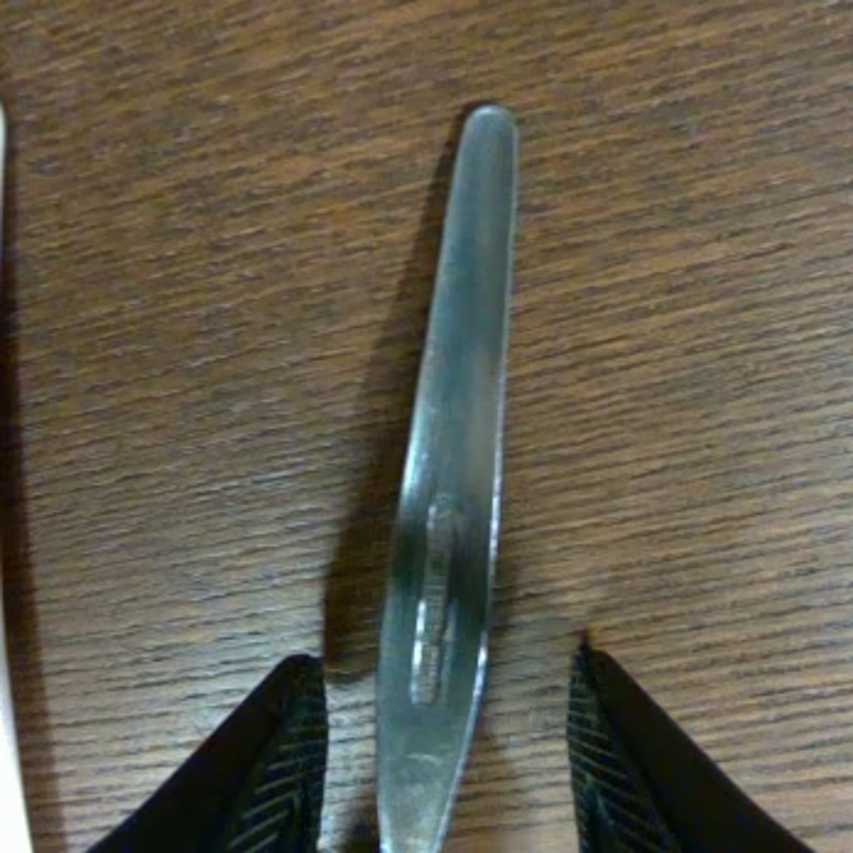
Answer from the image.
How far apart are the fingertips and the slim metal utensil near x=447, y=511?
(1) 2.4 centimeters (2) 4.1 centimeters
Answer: 1
